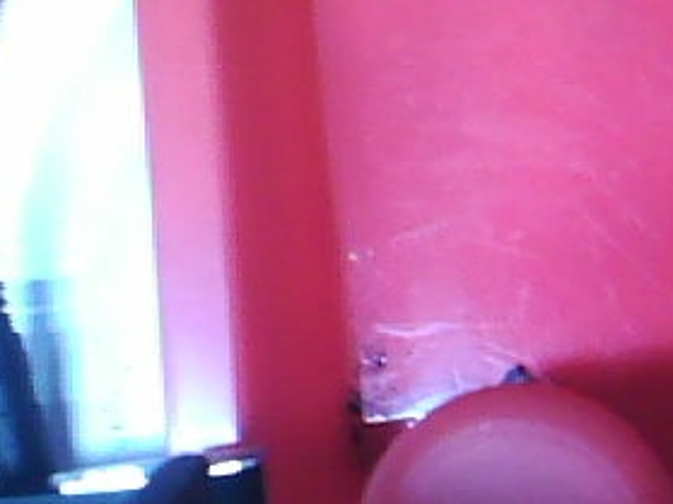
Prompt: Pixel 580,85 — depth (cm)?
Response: It's roughly 21.3 cm from the lens.

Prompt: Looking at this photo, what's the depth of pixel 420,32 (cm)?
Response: Maybe 22.2 cm.

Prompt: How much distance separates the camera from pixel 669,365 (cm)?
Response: Depth: 20.3 cm.

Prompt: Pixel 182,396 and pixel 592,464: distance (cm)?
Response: I get 8.0 cm.

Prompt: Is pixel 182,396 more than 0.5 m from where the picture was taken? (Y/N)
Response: N

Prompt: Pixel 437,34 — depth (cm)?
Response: Estimated at 22.1 cm.

